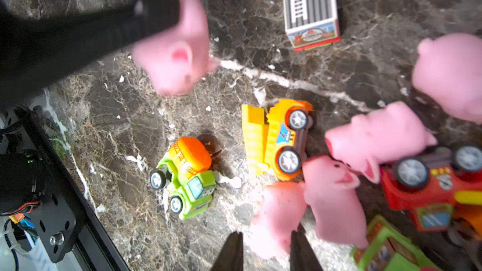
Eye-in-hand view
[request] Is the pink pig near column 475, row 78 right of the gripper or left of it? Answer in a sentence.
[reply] To line up with the pink pig near column 475, row 78, the gripper must shift right.
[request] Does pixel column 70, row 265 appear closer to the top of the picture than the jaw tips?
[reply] No.
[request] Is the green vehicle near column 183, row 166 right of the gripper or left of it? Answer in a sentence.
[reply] To line up with the green vehicle near column 183, row 166, the gripper must shift left.
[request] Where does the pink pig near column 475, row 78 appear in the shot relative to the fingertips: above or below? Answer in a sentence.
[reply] In the shot, the pink pig near column 475, row 78 is above the fingertips.
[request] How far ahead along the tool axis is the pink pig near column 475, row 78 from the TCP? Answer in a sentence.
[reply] Measured along the approach axis, the fingertips are short of the pink pig near column 475, row 78 by 0.026m.
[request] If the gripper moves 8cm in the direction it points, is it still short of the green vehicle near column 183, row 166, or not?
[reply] no
